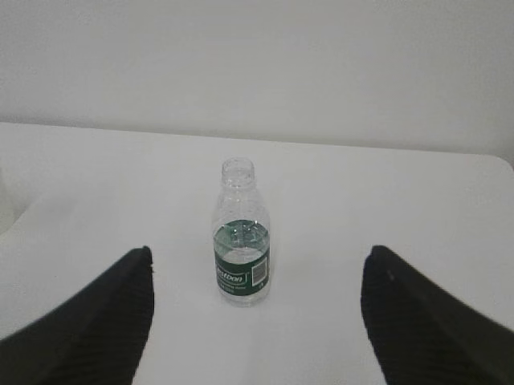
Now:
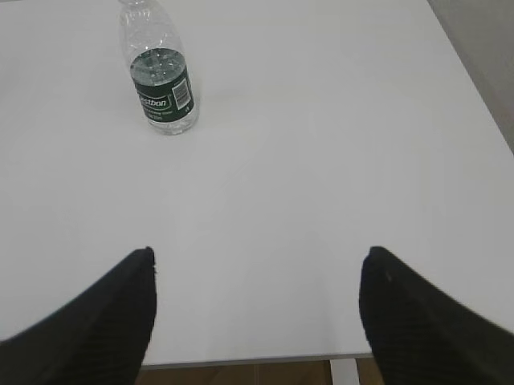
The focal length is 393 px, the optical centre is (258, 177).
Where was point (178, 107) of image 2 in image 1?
[253, 284]
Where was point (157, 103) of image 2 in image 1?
[232, 278]
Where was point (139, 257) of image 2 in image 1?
on the gripper
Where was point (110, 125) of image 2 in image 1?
[179, 281]
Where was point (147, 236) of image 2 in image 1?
out of view
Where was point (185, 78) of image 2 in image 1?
[266, 257]
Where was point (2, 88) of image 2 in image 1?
[89, 220]
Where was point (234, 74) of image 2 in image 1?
[314, 245]
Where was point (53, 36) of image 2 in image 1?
[148, 173]
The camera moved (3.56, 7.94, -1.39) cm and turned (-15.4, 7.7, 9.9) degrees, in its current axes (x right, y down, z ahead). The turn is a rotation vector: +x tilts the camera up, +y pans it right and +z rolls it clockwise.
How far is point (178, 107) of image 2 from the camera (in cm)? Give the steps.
In image 1: (253, 284)
Lens distortion: small
Without the rotation = (253, 284) rotated by (15.4, -7.7, -9.9) degrees = (210, 180)
Shift in y = 180 − 107 = 73 px
Pixels from centre = 180 − 177 = 3 px
Depth = (focal length × move down − pixels from centre × move ahead) ÷ shift = (393 × 7.94 − 3 × (-1.39)) ÷ 73 = (3120.42 − (-4.17)) ÷ 73 = 3124.59 ÷ 73 = 42.8 cm
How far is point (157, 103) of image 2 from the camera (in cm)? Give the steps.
In image 1: (232, 278)
Lens distortion: small
Without the rotation = (232, 278) rotated by (15.4, -7.7, -9.9) degrees = (188, 179)
Shift in y = 179 − 103 = 76 px
Pixels from centre = 179 − 177 = 2 px
Depth = (focal length × move down − pixels from centre × move ahead) ÷ shift = (393 × 7.94 − 2 × (-1.39)) ÷ 76 = (3120.42 − (-2.78)) ÷ 76 = 3123.2 ÷ 76 = 41.1 cm
